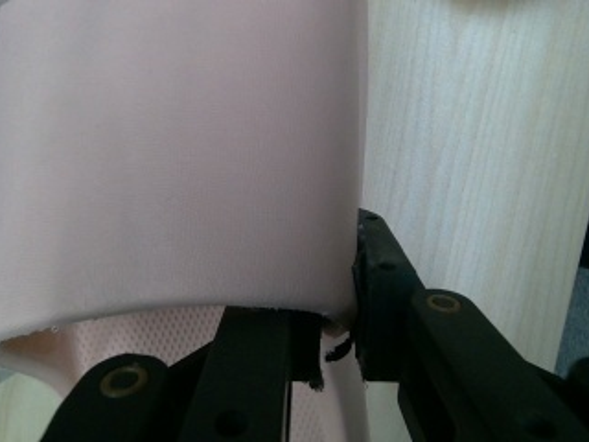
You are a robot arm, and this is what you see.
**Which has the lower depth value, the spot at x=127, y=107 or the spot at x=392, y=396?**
The spot at x=127, y=107.

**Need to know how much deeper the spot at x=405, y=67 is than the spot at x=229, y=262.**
Around 0.096 meters.

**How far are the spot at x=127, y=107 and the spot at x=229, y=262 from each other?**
Around 0.035 meters.

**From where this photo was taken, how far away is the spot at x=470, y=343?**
Around 0.064 meters.

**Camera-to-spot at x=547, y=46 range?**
Around 0.165 meters.

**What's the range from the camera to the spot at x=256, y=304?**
Around 0.076 meters.

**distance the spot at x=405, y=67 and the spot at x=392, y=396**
Around 0.152 meters.

